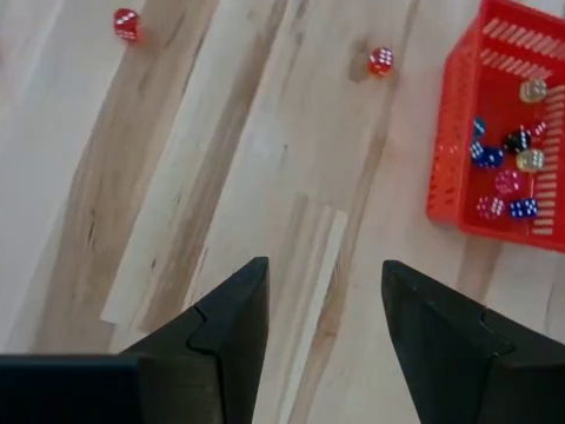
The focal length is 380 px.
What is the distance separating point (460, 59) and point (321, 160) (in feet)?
0.38

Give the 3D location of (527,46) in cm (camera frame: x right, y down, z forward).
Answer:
(17.5, -11.8, 26.7)

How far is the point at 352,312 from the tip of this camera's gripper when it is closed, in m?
0.17

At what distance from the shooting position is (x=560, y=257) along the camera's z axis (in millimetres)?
297

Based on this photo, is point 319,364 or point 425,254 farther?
point 425,254

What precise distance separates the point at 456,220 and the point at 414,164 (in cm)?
7.4

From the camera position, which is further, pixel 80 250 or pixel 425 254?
pixel 425 254

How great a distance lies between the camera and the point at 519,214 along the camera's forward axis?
27.9cm

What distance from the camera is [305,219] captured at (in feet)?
0.86

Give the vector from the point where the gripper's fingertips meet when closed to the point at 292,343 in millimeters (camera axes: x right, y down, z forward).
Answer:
(-6, 67, 144)

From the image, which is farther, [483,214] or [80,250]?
[483,214]

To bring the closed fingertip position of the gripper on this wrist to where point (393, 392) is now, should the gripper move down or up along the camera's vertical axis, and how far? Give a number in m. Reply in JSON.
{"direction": "down", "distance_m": 0.106}

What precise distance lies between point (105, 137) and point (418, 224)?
22.1cm

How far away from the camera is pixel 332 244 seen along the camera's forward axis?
0.865 ft

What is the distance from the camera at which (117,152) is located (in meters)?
0.24

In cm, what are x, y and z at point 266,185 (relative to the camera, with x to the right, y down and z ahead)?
(-1.1, -1.8, 25.9)

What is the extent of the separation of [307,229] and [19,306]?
0.18 meters

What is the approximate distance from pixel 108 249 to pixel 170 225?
3.9 cm

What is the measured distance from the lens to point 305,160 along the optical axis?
0.27 metres

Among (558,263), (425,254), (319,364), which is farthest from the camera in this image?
(558,263)

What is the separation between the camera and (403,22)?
289mm

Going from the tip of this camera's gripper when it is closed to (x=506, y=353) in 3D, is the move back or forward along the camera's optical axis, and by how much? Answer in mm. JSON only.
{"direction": "back", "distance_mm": 52}

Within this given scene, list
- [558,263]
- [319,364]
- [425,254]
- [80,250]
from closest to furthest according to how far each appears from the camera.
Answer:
[80,250], [319,364], [425,254], [558,263]

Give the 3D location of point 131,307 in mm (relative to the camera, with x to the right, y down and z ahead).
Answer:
(-93, 59, 236)

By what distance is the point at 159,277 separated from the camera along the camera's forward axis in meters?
0.24

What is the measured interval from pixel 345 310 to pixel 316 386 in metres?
0.05

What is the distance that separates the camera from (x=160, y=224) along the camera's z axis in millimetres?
244
